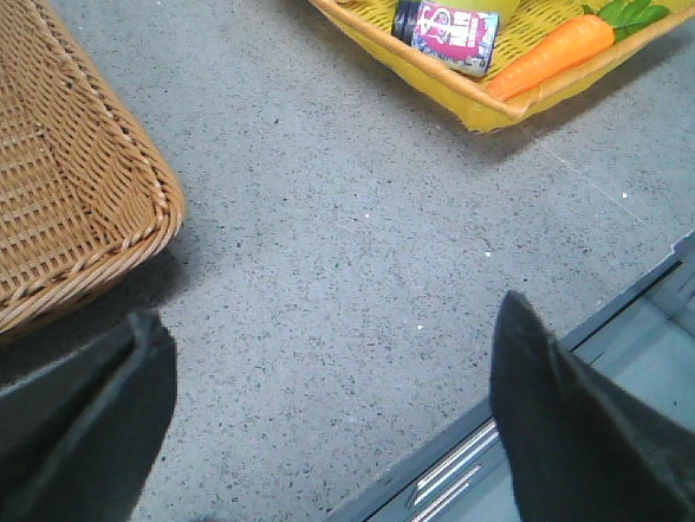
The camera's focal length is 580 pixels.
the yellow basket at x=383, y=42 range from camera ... 39 cm.
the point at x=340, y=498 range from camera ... 27 cm.
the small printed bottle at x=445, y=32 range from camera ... 42 cm.
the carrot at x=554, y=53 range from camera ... 43 cm.
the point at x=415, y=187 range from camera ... 39 cm.
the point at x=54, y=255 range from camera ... 32 cm.
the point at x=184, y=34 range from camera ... 48 cm.
